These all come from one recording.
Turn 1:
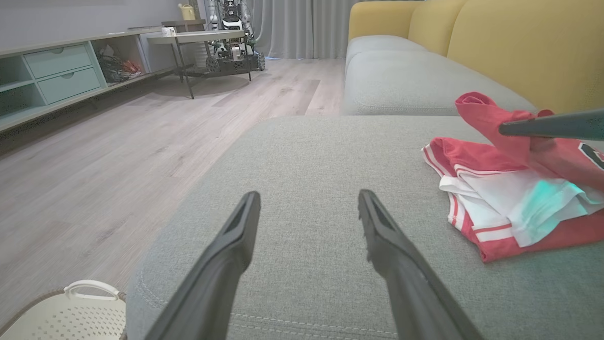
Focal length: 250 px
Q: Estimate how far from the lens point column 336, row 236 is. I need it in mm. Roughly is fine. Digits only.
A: 274
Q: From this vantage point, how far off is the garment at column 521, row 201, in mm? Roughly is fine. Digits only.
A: 240
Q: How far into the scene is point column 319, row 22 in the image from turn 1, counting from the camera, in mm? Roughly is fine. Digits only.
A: 3239
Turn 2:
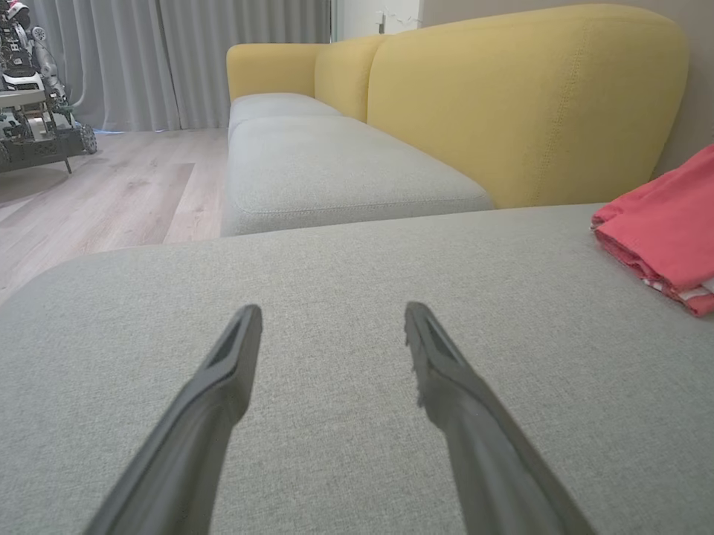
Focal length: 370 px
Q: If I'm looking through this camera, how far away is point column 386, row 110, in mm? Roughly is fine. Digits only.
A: 1344
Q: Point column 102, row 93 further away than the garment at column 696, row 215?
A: yes
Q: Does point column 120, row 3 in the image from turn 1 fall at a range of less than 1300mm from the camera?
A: no
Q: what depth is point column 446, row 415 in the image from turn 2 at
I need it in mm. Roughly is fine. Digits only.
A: 79
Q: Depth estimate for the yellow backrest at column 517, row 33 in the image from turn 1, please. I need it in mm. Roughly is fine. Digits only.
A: 811
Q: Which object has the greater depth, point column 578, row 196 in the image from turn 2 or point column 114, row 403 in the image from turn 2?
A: point column 578, row 196 in the image from turn 2
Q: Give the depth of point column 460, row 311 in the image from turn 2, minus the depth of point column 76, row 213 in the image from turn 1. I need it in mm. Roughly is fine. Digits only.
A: -607
